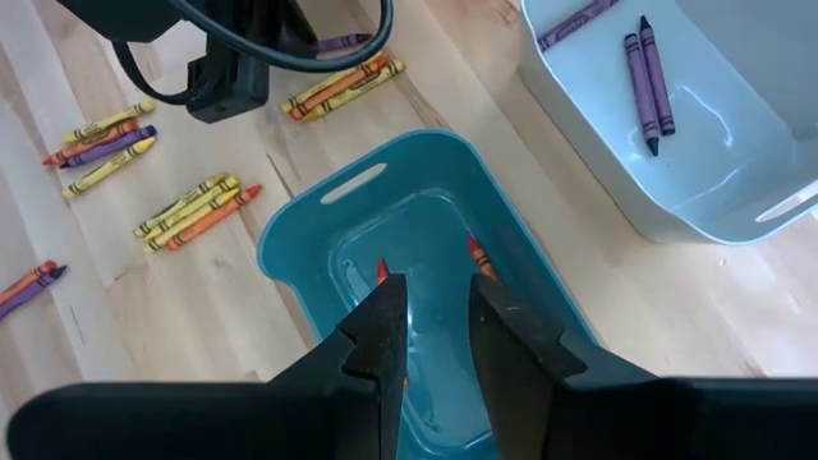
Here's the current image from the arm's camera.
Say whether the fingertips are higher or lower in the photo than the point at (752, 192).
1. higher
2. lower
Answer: 2
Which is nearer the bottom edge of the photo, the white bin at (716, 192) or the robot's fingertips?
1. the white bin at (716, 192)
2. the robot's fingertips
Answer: 2
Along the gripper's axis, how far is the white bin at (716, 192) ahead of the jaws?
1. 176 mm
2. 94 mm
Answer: 1
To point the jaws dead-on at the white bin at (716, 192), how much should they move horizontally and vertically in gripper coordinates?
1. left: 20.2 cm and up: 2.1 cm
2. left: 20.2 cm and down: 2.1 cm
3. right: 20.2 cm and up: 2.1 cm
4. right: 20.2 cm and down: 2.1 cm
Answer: 4
